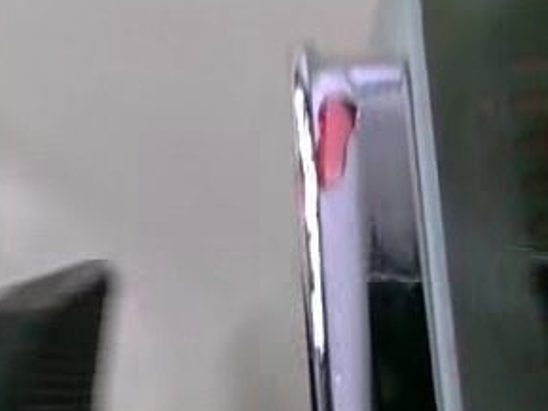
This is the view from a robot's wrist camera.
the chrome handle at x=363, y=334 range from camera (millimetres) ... 76
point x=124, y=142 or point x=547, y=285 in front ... point x=547, y=285
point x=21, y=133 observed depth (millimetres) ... 134
